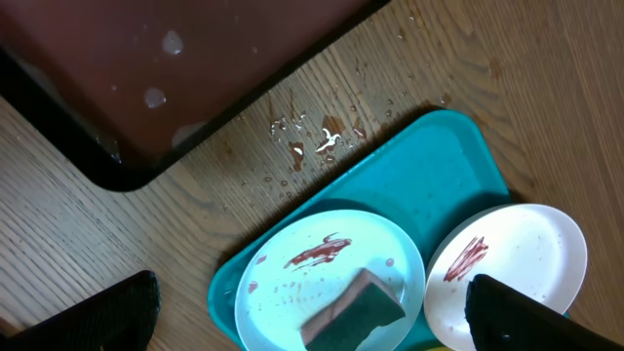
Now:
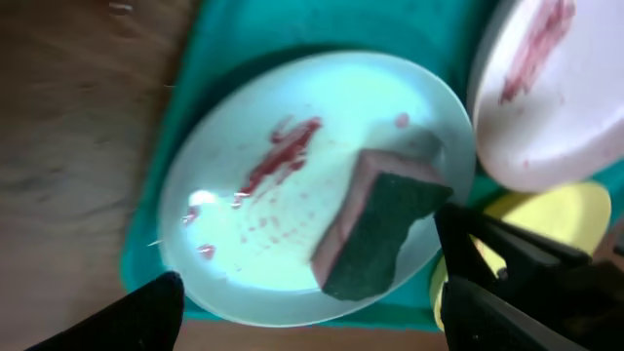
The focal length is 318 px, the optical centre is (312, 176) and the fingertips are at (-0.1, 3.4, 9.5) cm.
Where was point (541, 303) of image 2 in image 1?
out of view
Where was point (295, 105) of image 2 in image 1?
[343, 229]
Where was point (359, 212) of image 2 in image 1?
[351, 302]
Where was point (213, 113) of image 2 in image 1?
[308, 216]
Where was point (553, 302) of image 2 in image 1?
out of view
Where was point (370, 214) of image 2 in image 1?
[357, 306]
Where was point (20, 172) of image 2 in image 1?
[209, 197]
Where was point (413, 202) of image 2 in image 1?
[383, 310]
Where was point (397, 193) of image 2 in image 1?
[377, 299]
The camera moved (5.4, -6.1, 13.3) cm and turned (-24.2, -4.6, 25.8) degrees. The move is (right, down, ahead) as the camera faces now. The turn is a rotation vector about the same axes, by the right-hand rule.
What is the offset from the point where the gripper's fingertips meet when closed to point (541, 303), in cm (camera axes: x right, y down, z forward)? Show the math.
Match in image 1: out of view, so can't triangulate
Depth by eye ≈ 14.8 cm
Right of the camera ≈ 10.8 cm
Down from the camera ≈ 6.0 cm
From the fingertips = (right, down, depth) - fingertips = (10.8, 6.0, 14.8) - (-0.1, 3.4, 9.5) = (10.9, 2.6, 5.3) cm
Would closing now pinch that exact spot? no
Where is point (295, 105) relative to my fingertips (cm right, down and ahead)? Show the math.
Match in image 1: (343, 229)
Lens distortion: small
Corrected for the turn = (343, 229) rotated by (24.2, 4.6, -25.8) degrees = (360, 71)
Parallax in x = 360 - 295 = 65 px
Pixels from centre = 360 - 312 = 48 px
Depth = (focal length * move right - pixels from centre * move ahead) / parallax = (318 * 5.4 - 48 * 13.3) / 65 = (1717.2 - 638.4) / 65 = 1078.8 / 65 = 16.6 cm
Right of the camera = (x - centre x) * depth / focal length = (295 - 312) * 16.6 / 318 = -0.9 cm
Down from the camera = (y - centre y) * depth / focal length = (105 - 176) * 16.6 / 318 = -3.7 cm
From the fingertips = (right, down, depth) - fingertips = (-0.9, -3.7, 16.6) - (-0.1, 3.4, 9.5) = (-0.8, -7.1, 7.1) cm
Would closing now pinch that exact spot? no
